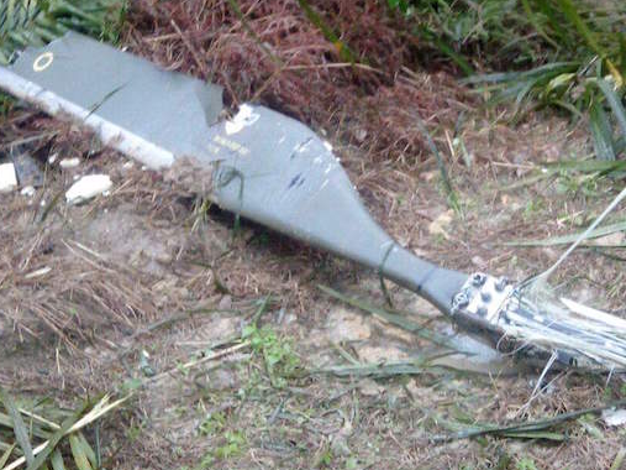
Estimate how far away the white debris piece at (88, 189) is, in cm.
244.5
